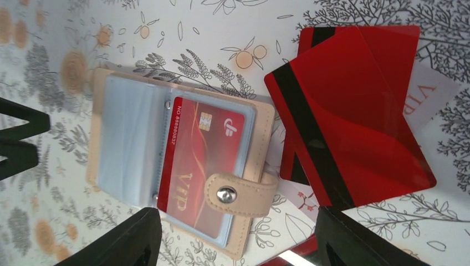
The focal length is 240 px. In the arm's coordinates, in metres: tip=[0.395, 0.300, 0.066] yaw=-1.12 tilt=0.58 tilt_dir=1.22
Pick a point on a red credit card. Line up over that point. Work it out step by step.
Red credit card: pixel (206, 126)
Where the gripper would land: (269, 195)
Gap right in the picture: about -0.045 m
Gap up in the picture: about 0.038 m
Picture right, in the arm's axes = (cos(yaw), sin(yaw)) = (cos(-1.12), sin(-1.12)) = (0.436, -0.900)
Picture up, in the arm's axes = (-sin(yaw), cos(yaw)) = (0.900, 0.436)
Move = gap right * picture right + gap up * picture up = -0.045 * (0.436, -0.900) + 0.038 * (0.900, 0.436) = (0.015, 0.057) m
New position = tip + move = (0.395, 0.300) + (0.015, 0.057) = (0.410, 0.357) m
Distance to move = sqrt(0.015^2 + 0.057^2) = 0.059 m
Already lined up (within 0.02 m)? 0.059 >= 0.02, so no
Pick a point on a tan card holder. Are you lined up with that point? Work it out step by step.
Tan card holder: pixel (245, 203)
Where the gripper would land: (269, 195)
Gap right in the picture: about -0.010 m
Gap up in the picture: about -0.003 m
Picture right, in the arm's axes = (cos(yaw), sin(yaw)) = (cos(-1.12), sin(-1.12)) = (0.436, -0.900)
Picture up, in the arm's axes = (-sin(yaw), cos(yaw)) = (0.900, 0.436)
Move = gap right * picture right + gap up * picture up = -0.010 * (0.436, -0.900) + (-0.003) * (0.900, 0.436) = (-0.007, 0.008) m
New position = tip + move = (0.395, 0.300) + (-0.007, 0.008) = (0.388, 0.308) m
Distance to move = sqrt((-0.007)^2 + 0.008^2) = 0.011 m
Lined up (within 0.02 m)? 0.011 < 0.02, so yes
